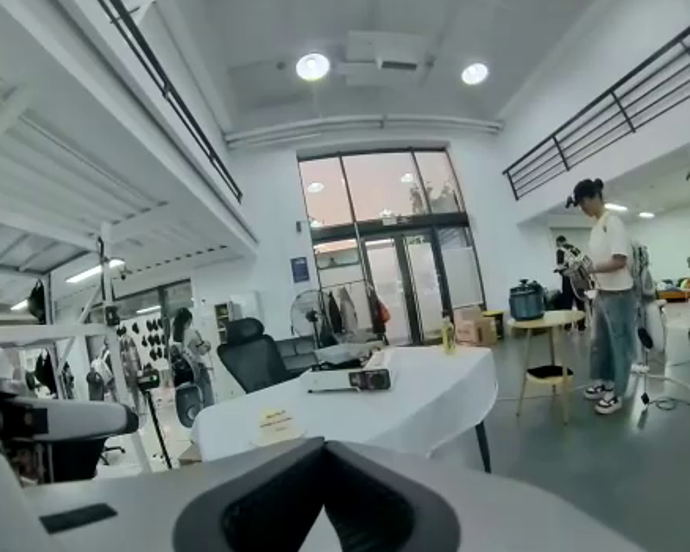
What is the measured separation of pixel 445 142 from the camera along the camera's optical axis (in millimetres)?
5350

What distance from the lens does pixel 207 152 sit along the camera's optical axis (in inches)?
118.37

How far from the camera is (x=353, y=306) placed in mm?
4379

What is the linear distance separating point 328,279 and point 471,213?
3523 mm

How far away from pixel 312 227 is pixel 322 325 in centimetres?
201.3

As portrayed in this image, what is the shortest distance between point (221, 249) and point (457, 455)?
466.0 centimetres

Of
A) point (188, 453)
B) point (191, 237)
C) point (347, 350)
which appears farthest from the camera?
point (191, 237)

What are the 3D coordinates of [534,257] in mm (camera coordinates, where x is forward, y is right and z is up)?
(4903, 4446, 571)

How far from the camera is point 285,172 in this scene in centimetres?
473.1

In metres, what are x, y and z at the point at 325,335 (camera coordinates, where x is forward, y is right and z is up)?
(4.148, -0.349, -1.058)

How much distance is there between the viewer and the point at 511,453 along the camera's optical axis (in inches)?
42.44

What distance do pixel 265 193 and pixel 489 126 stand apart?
5.526 meters

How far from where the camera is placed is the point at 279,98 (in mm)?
4544

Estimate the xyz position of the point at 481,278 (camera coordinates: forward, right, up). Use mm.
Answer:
(5008, 3038, 21)

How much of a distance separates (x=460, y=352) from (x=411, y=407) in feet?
1.949

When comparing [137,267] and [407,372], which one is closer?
[407,372]

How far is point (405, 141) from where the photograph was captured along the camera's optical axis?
5210 mm

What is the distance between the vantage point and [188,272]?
4.139 meters

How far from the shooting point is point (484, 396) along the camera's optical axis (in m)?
0.796

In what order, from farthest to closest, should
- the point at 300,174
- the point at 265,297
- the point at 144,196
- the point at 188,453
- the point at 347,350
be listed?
the point at 300,174, the point at 265,297, the point at 144,196, the point at 188,453, the point at 347,350

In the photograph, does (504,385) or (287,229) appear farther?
(287,229)

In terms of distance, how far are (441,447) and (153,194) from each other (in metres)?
3.632

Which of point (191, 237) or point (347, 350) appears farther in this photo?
point (191, 237)
